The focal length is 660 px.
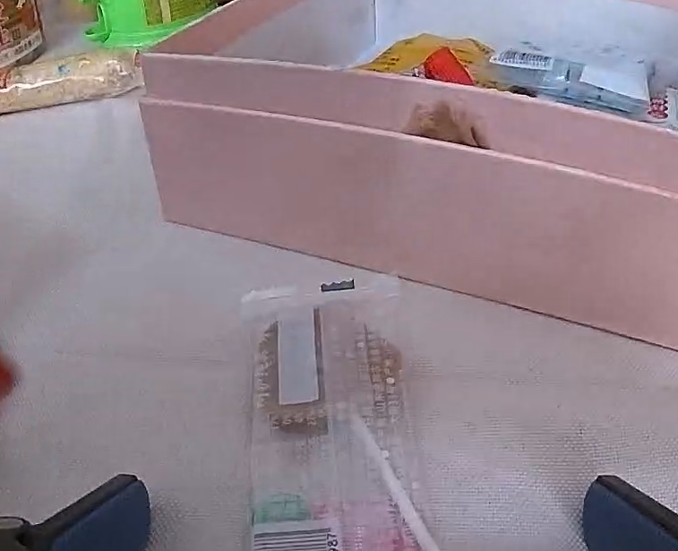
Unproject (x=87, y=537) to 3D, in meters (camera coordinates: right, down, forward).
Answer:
(-0.042, 0.042, 0.098)

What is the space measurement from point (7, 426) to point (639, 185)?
185 millimetres

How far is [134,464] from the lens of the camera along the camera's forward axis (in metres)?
0.161

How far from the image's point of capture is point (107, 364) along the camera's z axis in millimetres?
189

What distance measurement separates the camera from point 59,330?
201 mm

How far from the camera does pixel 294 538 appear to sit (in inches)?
5.67

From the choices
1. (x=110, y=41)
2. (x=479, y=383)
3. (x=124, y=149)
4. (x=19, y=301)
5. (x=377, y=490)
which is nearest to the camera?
(x=377, y=490)

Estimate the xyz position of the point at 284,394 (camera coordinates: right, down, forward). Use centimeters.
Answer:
(-1.5, 3.2, 17.8)

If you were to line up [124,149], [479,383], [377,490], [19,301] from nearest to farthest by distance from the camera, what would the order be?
[377,490], [479,383], [19,301], [124,149]

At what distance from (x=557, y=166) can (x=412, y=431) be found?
0.079 meters

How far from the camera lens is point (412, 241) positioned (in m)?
0.201

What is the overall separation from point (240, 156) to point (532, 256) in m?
0.096

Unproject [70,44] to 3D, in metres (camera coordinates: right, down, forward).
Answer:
(-0.195, -0.170, 0.439)

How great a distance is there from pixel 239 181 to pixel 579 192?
0.355 ft

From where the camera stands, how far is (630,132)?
0.154 meters

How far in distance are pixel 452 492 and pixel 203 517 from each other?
60 mm

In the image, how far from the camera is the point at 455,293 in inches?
8.12

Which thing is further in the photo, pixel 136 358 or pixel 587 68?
pixel 587 68

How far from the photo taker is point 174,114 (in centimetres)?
21.2

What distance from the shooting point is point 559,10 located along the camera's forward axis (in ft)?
1.020

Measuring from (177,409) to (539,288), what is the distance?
0.109 m

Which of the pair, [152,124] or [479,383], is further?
[152,124]
